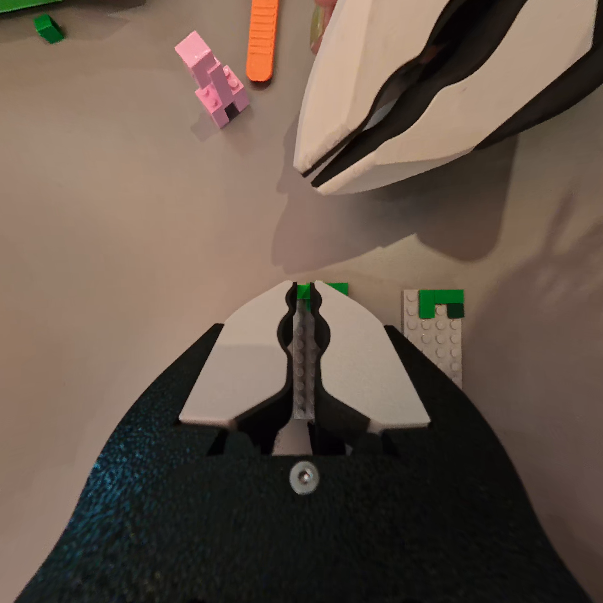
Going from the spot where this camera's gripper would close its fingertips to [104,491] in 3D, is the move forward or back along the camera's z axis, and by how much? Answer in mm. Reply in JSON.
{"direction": "back", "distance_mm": 93}

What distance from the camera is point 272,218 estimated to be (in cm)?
15.5

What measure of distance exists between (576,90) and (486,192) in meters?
0.069

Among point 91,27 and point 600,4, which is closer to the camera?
point 600,4

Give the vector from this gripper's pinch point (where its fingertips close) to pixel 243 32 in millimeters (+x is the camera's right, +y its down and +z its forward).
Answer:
(-36, -157, 12)

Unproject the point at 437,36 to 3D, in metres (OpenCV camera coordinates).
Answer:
(0.048, -0.094, 0.090)

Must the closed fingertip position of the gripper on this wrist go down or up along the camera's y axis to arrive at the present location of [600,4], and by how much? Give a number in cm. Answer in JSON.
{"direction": "up", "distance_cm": 7.5}

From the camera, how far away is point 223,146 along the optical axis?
0.515ft

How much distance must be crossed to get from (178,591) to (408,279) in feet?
0.496

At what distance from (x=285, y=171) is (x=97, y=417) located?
0.637 feet

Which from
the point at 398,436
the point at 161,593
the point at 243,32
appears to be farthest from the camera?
the point at 243,32

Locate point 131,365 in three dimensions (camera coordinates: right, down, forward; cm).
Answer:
(-10.7, 4.0, 15.9)

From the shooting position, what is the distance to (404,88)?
13.3cm

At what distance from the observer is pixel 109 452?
0.057 m

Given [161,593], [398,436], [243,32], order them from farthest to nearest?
[243,32] > [398,436] > [161,593]

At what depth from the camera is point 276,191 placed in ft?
0.510

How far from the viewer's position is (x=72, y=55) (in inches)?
6.35

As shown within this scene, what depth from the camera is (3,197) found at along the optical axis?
0.535 feet

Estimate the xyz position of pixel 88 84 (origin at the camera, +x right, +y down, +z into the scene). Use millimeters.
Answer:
(-135, -138, 161)

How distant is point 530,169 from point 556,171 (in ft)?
0.047

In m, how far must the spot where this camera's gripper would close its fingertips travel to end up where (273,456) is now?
0.100

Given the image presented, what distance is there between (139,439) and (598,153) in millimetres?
255

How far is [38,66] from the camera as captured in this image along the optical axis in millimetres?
162

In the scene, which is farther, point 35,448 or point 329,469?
point 35,448

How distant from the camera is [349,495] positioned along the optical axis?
4.7 centimetres

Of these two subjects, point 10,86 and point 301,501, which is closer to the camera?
point 301,501

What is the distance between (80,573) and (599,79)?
18.0 centimetres
